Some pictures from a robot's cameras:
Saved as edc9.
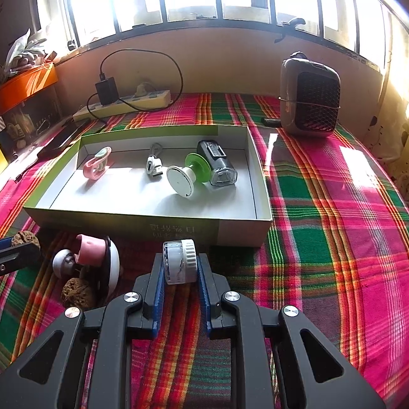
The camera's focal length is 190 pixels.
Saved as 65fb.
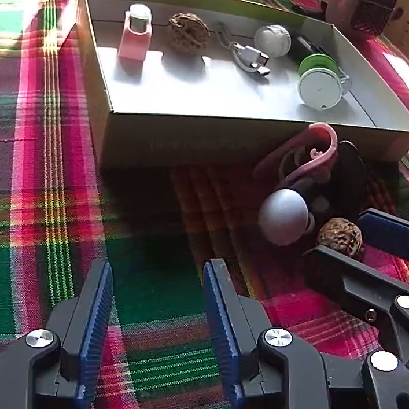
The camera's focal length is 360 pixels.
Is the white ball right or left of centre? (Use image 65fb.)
right
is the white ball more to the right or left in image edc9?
left
